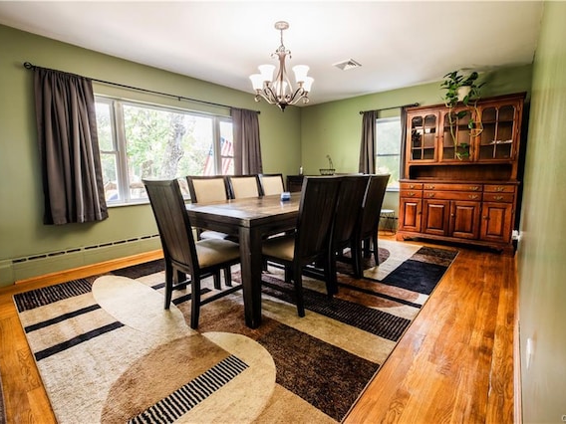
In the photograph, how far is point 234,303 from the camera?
7.77ft

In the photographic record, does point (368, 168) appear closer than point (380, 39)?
No

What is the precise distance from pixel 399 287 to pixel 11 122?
156 inches

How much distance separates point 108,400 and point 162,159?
10.6ft

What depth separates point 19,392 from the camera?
4.86 ft

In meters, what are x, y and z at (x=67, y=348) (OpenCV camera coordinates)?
(-1.33, 0.85, 1.82)

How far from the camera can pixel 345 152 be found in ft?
18.1

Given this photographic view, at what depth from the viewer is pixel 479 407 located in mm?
1270

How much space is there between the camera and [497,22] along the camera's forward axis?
2563 millimetres

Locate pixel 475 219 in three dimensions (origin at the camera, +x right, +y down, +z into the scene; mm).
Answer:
(2514, 96, 3656)

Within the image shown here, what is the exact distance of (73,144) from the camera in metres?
3.10

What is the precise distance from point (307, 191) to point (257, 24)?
1.81 meters

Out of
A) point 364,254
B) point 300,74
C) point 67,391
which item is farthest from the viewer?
point 364,254

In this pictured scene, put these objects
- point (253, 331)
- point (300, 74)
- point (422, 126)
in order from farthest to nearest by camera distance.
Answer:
point (422, 126), point (300, 74), point (253, 331)

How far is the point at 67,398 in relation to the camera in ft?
4.67

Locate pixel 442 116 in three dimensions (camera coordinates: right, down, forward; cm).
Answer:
(227, -135, 399)

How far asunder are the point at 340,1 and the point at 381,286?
8.02 ft

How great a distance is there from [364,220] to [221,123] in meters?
2.98

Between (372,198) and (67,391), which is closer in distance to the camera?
(67,391)

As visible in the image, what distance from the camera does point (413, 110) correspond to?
422 centimetres

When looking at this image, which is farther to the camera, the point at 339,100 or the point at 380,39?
the point at 339,100

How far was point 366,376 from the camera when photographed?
149 centimetres

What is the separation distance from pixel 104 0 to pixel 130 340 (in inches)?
102
